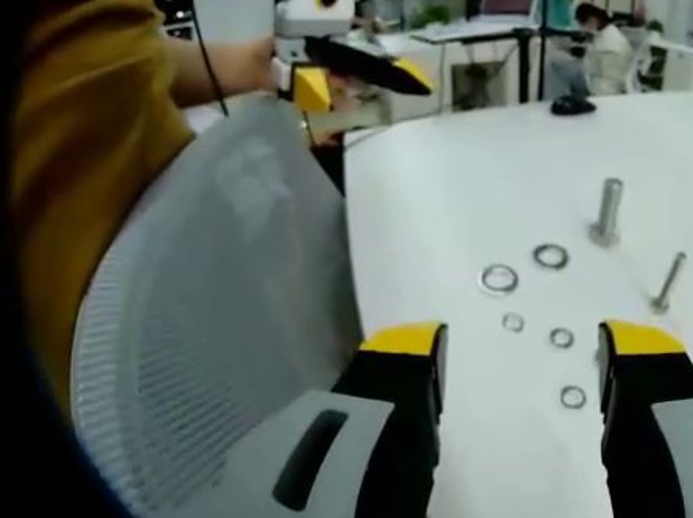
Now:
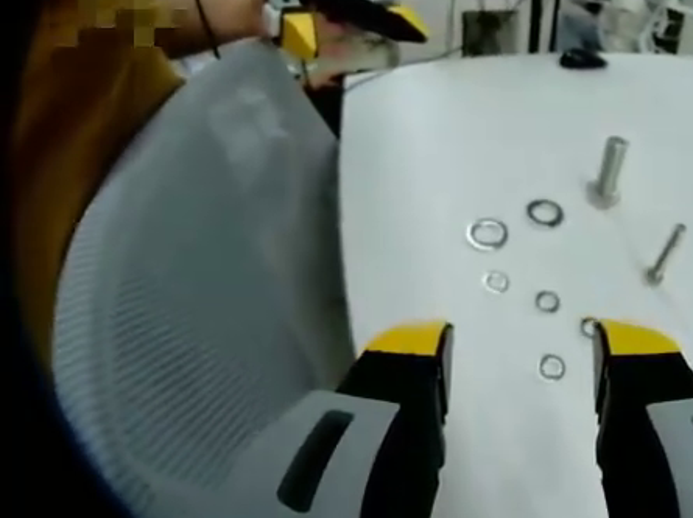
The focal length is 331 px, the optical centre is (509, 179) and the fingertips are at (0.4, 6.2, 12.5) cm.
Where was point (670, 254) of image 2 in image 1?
[673, 282]
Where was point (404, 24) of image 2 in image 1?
[407, 77]
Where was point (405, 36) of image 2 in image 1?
[409, 89]
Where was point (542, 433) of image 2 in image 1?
[562, 460]
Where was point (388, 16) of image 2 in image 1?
[392, 70]
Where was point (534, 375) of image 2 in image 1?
[555, 406]
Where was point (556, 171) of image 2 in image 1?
[558, 216]
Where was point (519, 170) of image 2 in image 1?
[521, 217]
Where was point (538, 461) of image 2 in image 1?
[556, 485]
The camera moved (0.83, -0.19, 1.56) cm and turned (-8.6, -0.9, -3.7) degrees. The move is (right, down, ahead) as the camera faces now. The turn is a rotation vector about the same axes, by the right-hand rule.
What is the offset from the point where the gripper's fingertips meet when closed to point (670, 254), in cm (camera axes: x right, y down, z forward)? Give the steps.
In image 1: (673, 282)
Lens distortion: too large to triangulate
Depth by eye ≈ 21.8 cm
Right of the camera ≈ 11.8 cm
Down from the camera ≈ 5.5 cm
Offset = (right, down, depth) − fingertips = (11.8, 5.5, 21.8) − (0.4, 6.2, 12.5) = (11.4, -0.7, 9.3) cm
Would the fingertips close on that exact spot? no
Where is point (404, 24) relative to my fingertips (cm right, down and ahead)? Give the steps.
In image 1: (407, 77)
Lens distortion: too large to triangulate
Depth by eye ≈ 24.8 cm
Right of the camera ≈ -8.9 cm
Down from the camera ≈ -13.1 cm
Offset = (right, down, depth) − fingertips = (-8.9, -13.1, 24.8) − (0.4, 6.2, 12.5) = (-9.3, -19.3, 12.3) cm
Would the fingertips close on that exact spot? no
